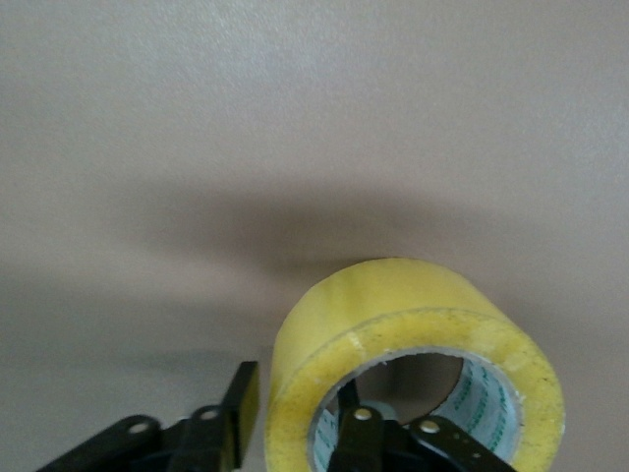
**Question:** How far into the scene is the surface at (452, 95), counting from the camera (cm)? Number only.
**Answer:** 14.4

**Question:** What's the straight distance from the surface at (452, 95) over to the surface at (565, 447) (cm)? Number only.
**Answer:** 19.0

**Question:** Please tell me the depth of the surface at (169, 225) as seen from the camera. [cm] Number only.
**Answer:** 15.2

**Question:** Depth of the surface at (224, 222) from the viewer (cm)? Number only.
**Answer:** 15.3

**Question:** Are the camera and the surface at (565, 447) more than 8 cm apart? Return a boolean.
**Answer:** True

